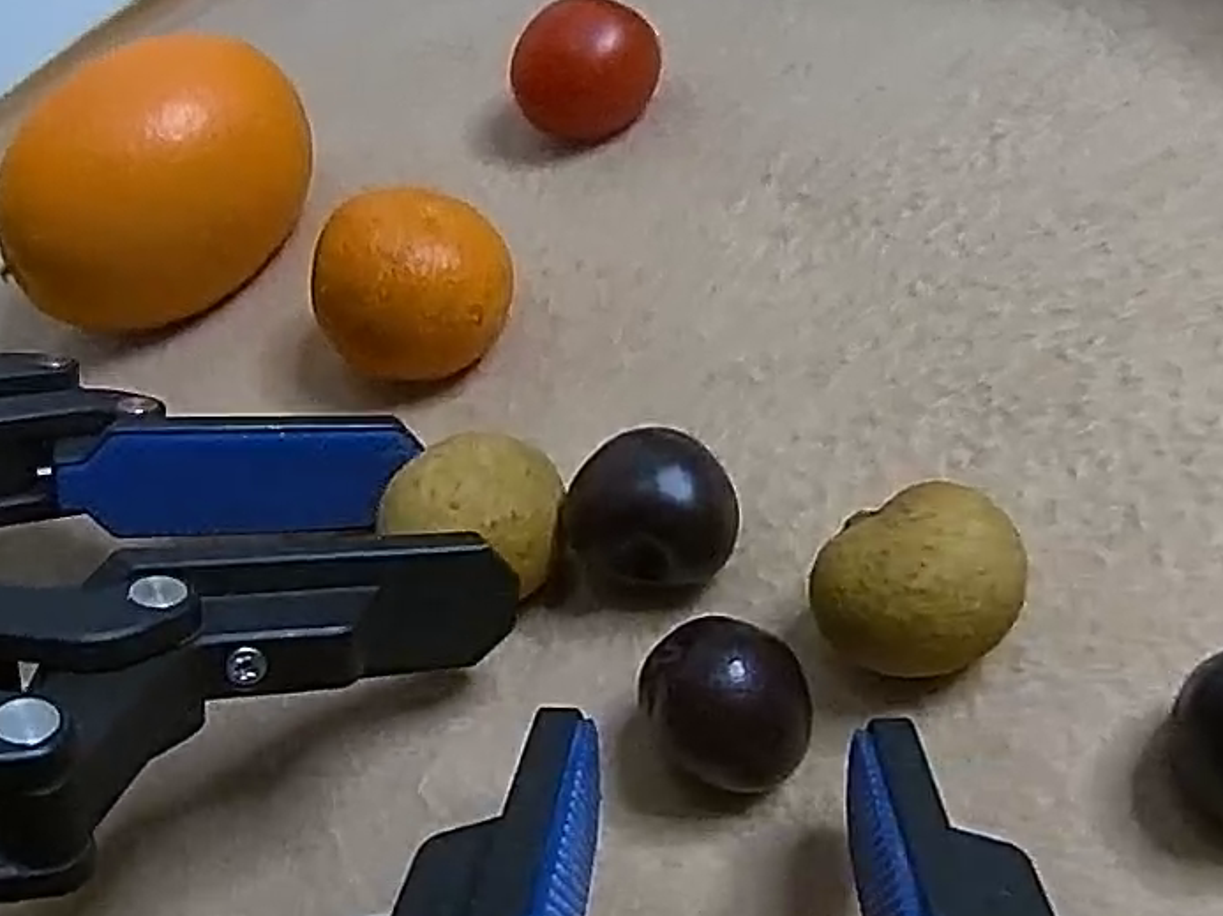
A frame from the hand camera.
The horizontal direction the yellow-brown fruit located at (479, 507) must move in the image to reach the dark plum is right.
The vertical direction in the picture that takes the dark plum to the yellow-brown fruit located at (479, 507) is up.
